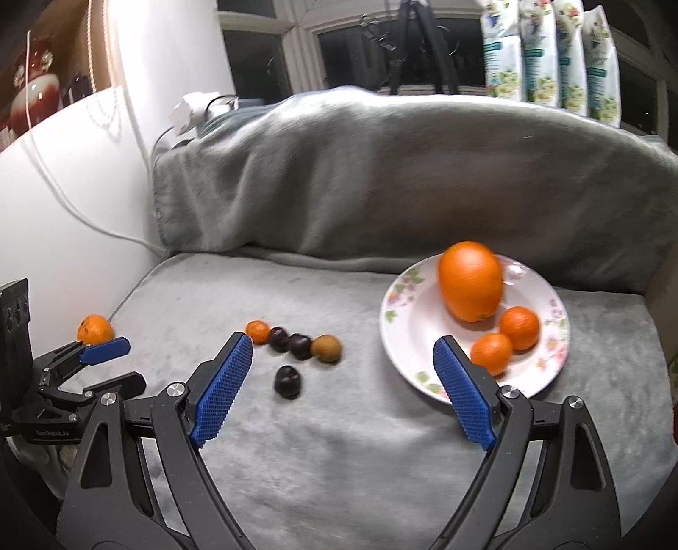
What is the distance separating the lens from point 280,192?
0.300 metres

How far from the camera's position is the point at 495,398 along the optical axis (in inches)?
2.61

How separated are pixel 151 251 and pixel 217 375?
1.633 ft

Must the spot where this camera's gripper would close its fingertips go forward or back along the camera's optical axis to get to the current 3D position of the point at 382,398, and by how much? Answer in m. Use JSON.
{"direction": "forward", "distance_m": 0.063}

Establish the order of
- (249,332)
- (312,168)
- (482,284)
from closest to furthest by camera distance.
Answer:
1. (482,284)
2. (249,332)
3. (312,168)

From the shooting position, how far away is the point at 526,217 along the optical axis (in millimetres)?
212

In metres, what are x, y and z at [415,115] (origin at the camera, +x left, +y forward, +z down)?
(-0.067, 0.200, -0.137)

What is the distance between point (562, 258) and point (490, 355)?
0.533ft

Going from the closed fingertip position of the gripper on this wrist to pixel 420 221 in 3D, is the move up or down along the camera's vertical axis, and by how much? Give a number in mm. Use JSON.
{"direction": "up", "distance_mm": 84}

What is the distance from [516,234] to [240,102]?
0.399 metres

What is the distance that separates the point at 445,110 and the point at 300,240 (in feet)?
0.815

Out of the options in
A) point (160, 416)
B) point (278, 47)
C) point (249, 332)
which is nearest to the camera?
point (160, 416)

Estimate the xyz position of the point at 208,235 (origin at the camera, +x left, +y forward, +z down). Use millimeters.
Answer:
(224, 400, -54)

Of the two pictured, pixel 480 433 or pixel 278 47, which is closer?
pixel 480 433

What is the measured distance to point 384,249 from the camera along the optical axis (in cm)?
30.7

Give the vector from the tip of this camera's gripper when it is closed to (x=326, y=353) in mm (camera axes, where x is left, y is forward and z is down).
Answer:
(14, 92, 40)

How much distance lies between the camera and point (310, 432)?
17.6 centimetres

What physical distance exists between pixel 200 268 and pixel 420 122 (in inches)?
15.34

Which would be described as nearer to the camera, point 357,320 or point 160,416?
point 160,416

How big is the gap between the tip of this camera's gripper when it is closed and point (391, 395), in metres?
0.102

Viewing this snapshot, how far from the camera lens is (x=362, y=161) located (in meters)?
0.238

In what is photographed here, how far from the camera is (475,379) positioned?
0.077 metres

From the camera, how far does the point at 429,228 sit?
0.871 feet

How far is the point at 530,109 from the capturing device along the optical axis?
0.156 metres

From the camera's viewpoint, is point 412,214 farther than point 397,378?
Yes

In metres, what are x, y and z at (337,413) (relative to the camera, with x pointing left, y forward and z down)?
(0.002, 0.187, 0.119)

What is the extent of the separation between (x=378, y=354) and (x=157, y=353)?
0.902 feet
